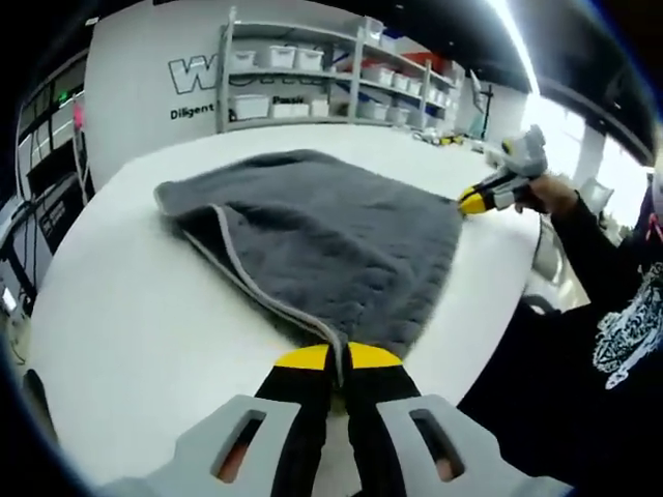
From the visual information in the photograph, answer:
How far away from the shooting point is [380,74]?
225.0 centimetres

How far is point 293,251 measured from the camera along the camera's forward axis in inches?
7.27

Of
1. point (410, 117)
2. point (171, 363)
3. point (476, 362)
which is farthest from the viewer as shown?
point (410, 117)

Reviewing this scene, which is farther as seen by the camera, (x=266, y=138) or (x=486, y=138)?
(x=486, y=138)

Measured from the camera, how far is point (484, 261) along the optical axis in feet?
0.71

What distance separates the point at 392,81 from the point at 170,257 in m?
3.46

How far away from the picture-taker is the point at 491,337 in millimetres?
136

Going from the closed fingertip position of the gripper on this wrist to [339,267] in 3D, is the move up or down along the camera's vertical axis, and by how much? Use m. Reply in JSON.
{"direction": "up", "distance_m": 0.035}

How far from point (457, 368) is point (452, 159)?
841 mm

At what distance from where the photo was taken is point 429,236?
0.22m

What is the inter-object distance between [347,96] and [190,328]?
357.3 centimetres

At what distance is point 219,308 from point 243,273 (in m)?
0.03

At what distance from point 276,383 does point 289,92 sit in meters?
3.11

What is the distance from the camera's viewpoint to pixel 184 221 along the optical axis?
0.20 meters

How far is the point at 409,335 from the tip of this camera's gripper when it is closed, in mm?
53

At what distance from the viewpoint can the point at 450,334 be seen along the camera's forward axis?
141mm

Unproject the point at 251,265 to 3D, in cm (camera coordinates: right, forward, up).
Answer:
(-6.6, 16.4, -1.4)

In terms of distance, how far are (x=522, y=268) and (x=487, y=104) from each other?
224.5 centimetres

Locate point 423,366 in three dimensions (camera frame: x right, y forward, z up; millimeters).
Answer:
(58, 121, -77)

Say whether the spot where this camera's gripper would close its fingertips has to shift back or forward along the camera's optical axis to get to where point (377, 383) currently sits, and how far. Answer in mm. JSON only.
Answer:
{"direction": "back", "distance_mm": 54}

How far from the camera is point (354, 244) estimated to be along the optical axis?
0.618ft

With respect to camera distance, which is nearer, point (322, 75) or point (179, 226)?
point (179, 226)

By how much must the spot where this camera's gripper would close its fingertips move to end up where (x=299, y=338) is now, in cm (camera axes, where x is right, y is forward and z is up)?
(-2.0, 0.9, -0.8)

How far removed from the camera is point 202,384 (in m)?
0.10

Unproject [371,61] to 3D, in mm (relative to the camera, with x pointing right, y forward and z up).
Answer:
(577, 2510, 2952)

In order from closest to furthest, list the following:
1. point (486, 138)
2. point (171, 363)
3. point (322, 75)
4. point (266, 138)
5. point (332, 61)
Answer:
point (171, 363), point (266, 138), point (486, 138), point (322, 75), point (332, 61)

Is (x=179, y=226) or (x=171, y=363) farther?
(x=179, y=226)
